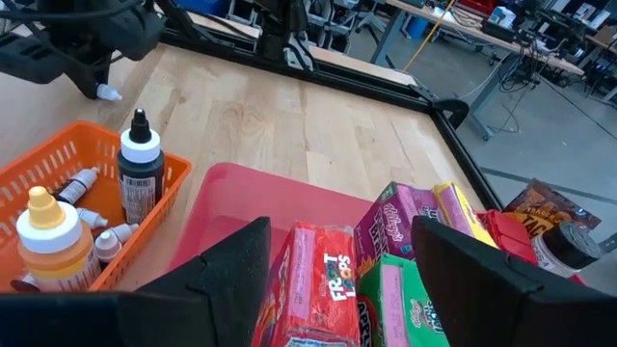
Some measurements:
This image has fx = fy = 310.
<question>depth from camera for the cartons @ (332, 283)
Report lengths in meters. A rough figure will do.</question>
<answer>It's about 0.17 meters away.</answer>
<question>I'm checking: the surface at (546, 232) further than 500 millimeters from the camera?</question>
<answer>no</answer>
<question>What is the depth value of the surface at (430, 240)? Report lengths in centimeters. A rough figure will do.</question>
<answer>9 centimeters.</answer>
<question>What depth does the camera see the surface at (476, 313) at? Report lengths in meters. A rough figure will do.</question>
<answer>It's about 0.07 meters away.</answer>
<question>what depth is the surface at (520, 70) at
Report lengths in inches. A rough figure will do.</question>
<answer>Looks like 122 inches.</answer>
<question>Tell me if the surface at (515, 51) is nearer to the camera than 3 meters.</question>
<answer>yes</answer>
